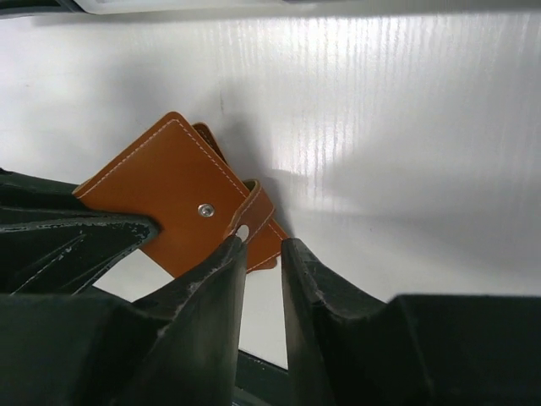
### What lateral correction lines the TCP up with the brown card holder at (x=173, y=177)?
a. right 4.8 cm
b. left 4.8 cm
b. left 4.8 cm

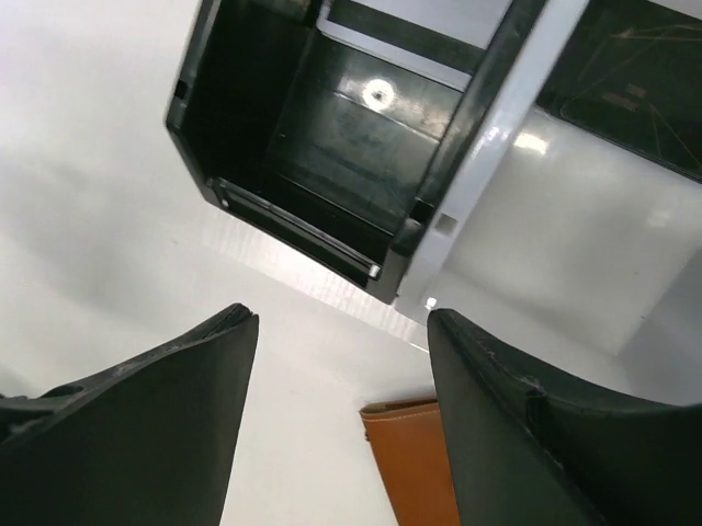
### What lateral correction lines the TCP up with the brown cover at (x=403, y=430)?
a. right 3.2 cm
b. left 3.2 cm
a. right 3.2 cm

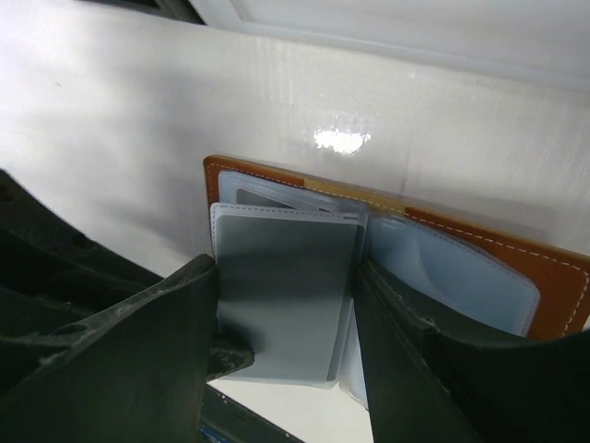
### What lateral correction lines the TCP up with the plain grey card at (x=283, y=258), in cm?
Left 0.1 cm

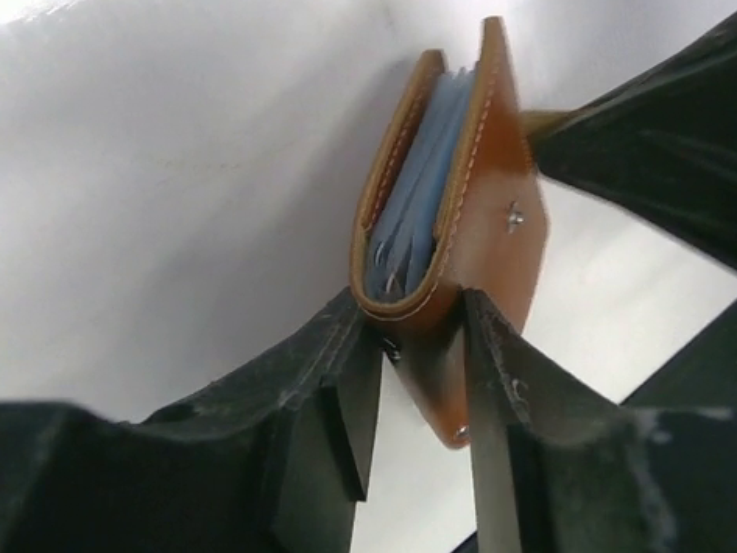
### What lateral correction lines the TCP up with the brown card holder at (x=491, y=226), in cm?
Right 1.8 cm

